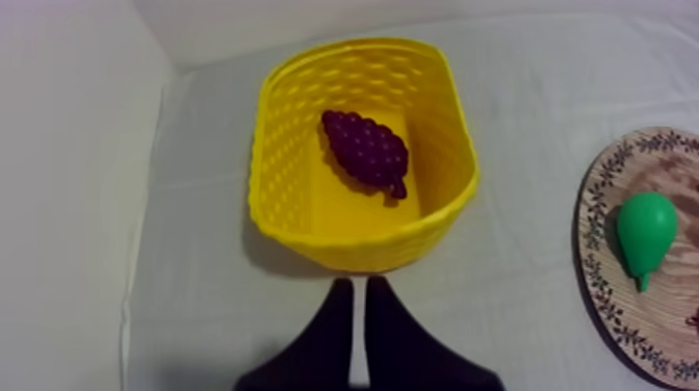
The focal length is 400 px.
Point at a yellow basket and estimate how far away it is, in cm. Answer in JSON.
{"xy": [437, 224], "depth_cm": 30.1}
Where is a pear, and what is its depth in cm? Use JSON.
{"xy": [646, 231], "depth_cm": 31.0}
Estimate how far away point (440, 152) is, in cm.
40.3
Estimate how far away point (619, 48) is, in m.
0.487
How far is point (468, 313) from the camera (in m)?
0.367
